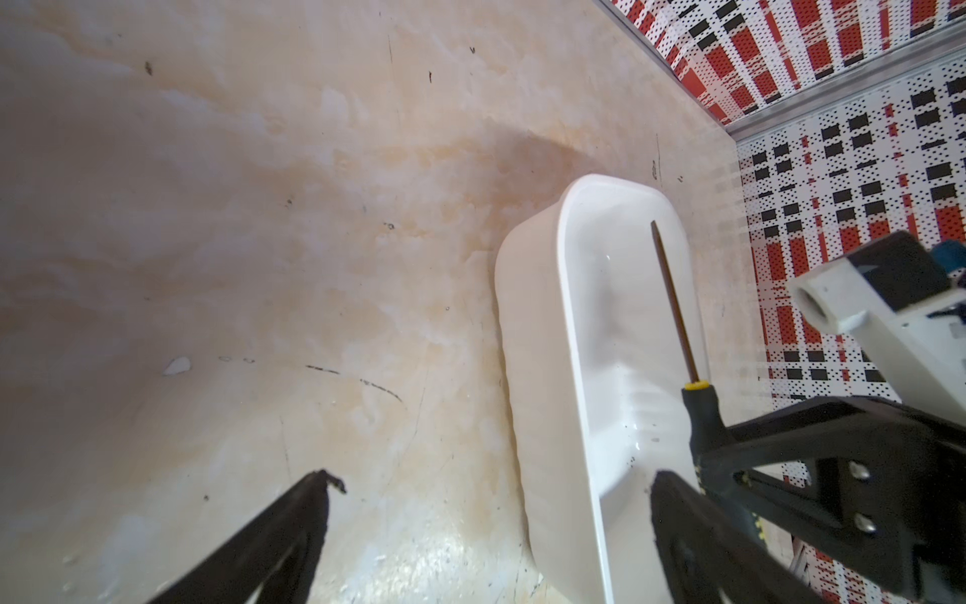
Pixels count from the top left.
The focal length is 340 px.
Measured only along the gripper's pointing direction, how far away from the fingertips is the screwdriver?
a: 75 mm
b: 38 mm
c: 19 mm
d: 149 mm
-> a
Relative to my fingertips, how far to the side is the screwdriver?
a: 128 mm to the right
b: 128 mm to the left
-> a
